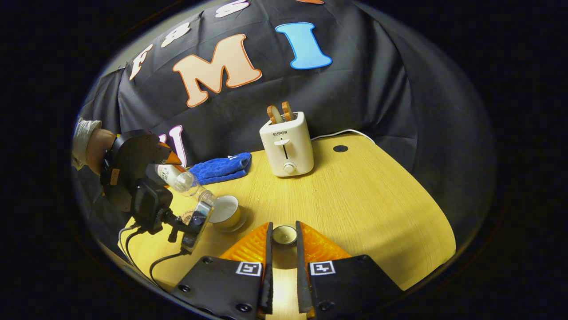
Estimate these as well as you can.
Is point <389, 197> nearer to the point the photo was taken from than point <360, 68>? yes
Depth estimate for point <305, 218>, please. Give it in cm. about 26.5 centimetres
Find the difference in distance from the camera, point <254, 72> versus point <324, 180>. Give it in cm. about 10.6 centimetres
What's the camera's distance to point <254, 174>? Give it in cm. about 50.0 centimetres
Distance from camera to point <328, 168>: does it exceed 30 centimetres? yes
